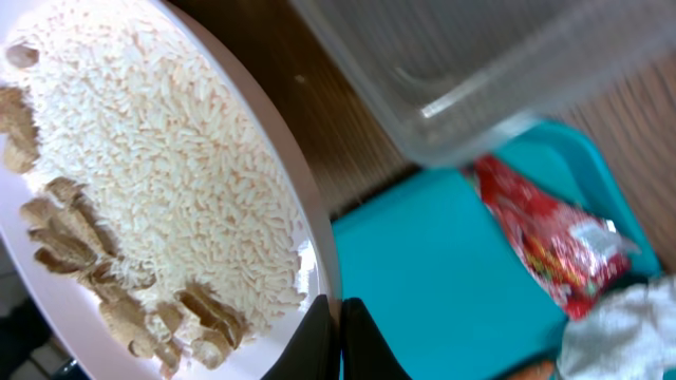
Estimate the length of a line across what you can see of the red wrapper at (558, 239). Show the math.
Real size ≈ 13.1 cm
Endpoints: (476, 161), (606, 285)
Size in pixels = √((606 - 476)² + (285 - 161)²) = 180 px
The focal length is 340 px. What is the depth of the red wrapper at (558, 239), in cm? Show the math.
Distance = focal length × real size / size in pixels = 340 × 13.1 / 180 = 24.7 cm
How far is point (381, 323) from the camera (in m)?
0.291
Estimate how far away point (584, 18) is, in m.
0.208
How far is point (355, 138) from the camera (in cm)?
25.1
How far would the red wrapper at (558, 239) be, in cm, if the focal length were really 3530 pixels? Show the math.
Distance = focal length × real size / size in pixels = 3530 × 13.1 / 180 = 256.9 cm
